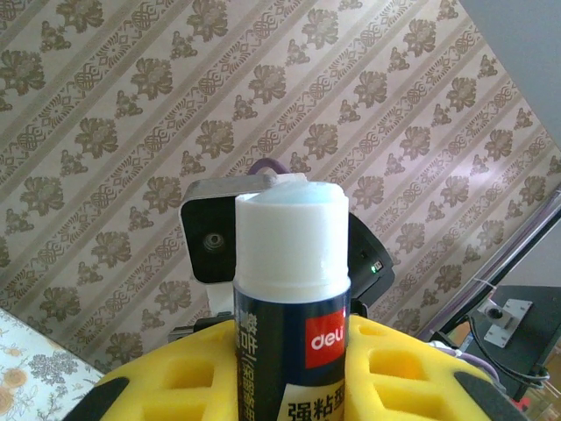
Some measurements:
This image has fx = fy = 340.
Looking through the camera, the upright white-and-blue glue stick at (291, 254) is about 62 millimeters away.
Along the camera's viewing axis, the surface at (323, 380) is 65 millimeters out.
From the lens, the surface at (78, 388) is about 524 millimeters away.
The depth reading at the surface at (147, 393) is 60 millimeters.
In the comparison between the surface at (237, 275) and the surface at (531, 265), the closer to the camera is the surface at (237, 275).
